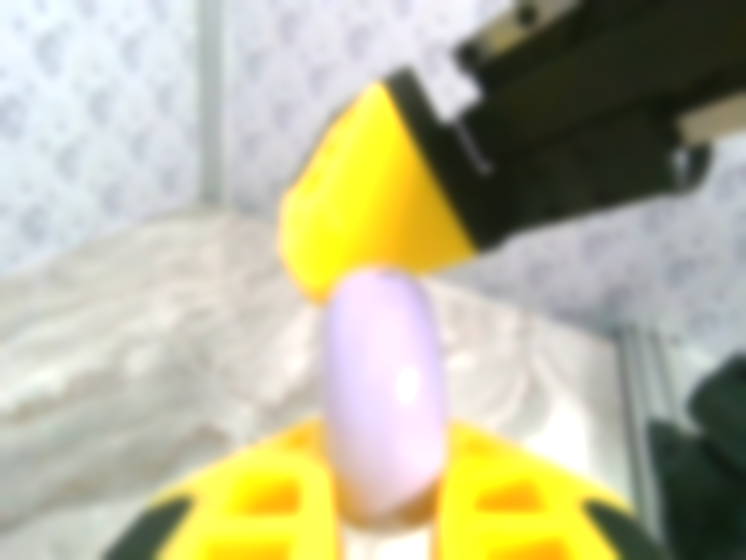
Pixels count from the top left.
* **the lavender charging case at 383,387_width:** 19 mm
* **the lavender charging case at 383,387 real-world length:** 43 mm
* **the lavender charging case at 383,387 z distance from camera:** 66 mm
